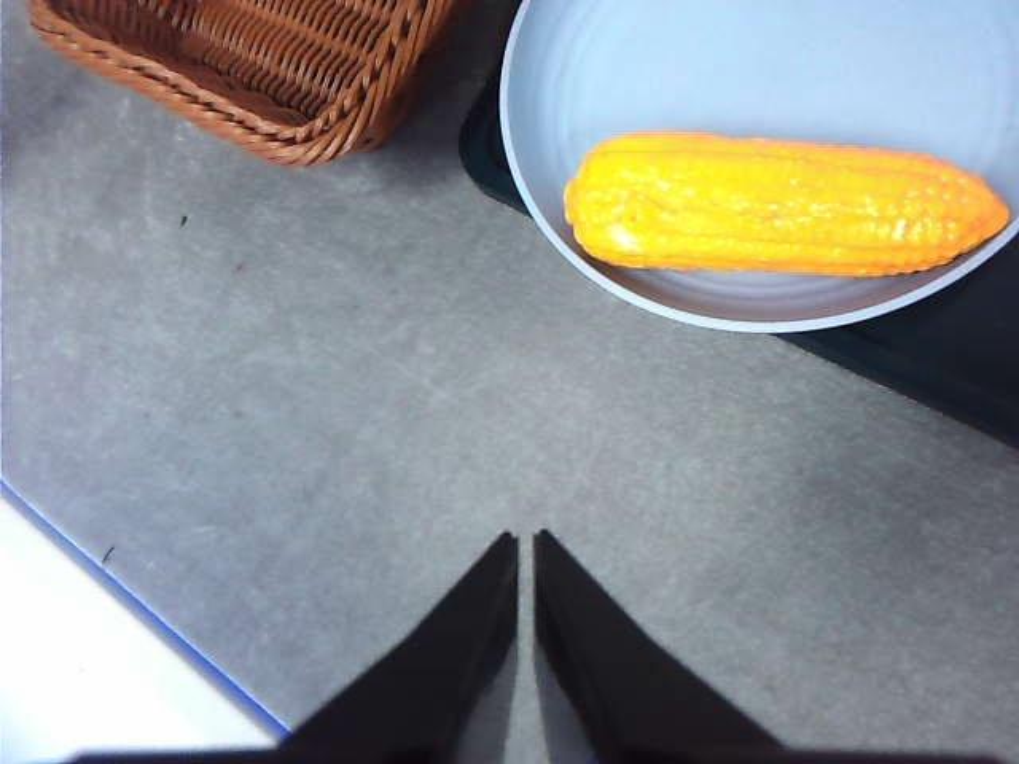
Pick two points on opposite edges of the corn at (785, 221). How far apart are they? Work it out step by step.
Real size ≈ 4.2 cm
Edges: (783, 270), (789, 142)
Size in the image = √((789 - 783)² + (270 - 142)²) = 128 px
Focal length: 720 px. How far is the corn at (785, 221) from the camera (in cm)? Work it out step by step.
Distance from the camera = focal length × real size / size in the image = 720 × 4.2 / 128 = 23.6 cm
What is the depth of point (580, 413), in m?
0.284
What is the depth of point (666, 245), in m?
0.246
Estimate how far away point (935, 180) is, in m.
0.228
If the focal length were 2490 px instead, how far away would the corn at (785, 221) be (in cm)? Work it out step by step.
Distance from the camera = focal length × real size / size in the image = 2490 × 4.2 / 128 = 81.7 cm
